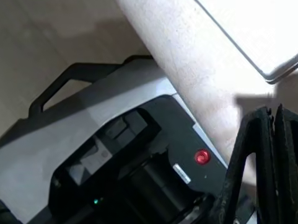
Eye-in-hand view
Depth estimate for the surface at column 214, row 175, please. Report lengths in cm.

68.7 cm or so.

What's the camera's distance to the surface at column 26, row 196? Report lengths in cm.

Somewhere near 78.6 cm.

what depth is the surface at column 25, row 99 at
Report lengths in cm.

About 115.1 cm.

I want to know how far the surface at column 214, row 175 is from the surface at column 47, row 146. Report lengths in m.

Somewhere around 0.297 m.

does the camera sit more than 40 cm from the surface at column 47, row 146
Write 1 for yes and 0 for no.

1

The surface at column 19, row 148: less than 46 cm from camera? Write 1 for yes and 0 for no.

0

